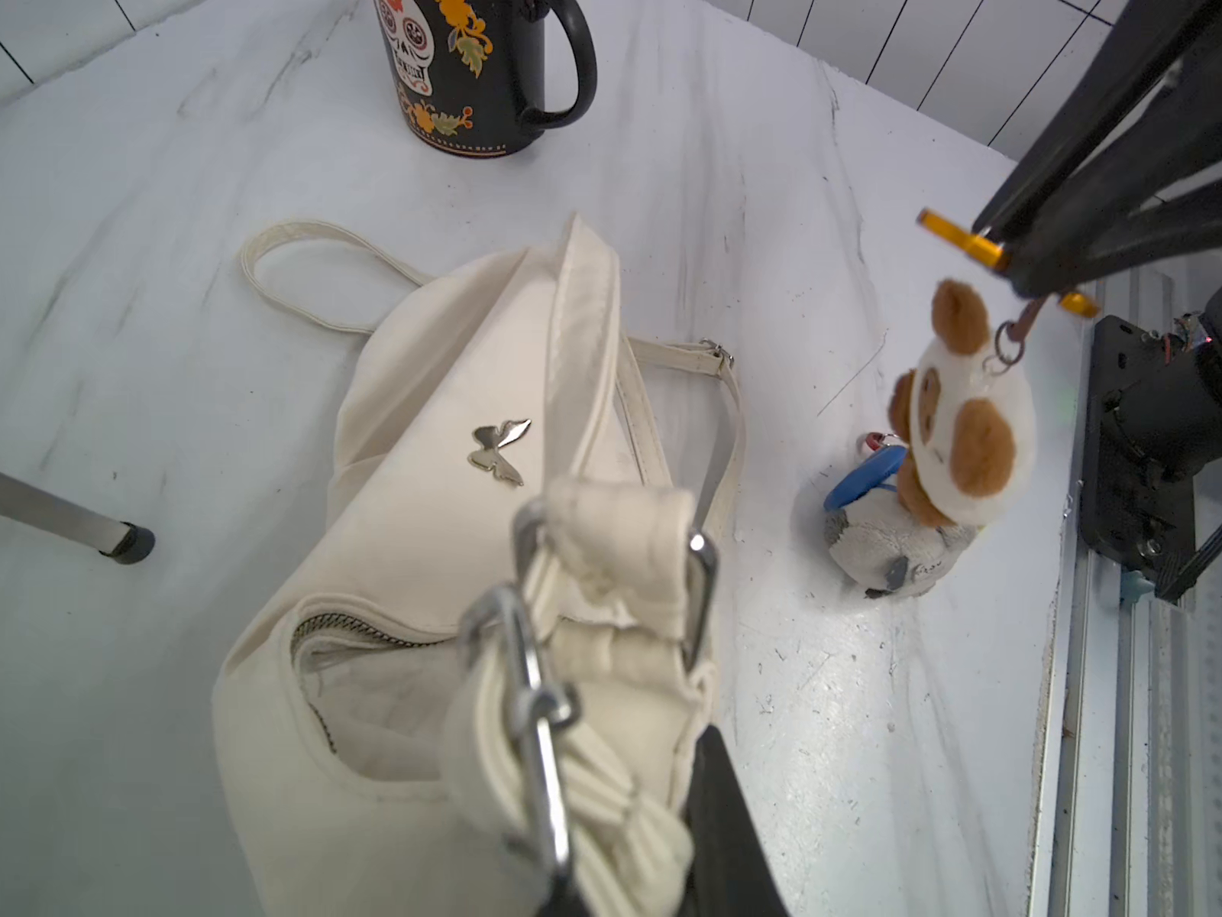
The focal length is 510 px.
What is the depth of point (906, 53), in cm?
48.7
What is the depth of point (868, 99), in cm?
46.9
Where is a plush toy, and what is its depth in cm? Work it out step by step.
Pixel: (969, 412)
Edges: (893, 427), (1017, 493)
Size in pixels = √((1017 − 893)² + (493 − 427)²) = 140 px
Real size ≈ 4.2 cm
Depth = focal length × real size ÷ size in pixels = 510 × 4.2 ÷ 140 = 15.3 cm
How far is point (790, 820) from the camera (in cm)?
23.1
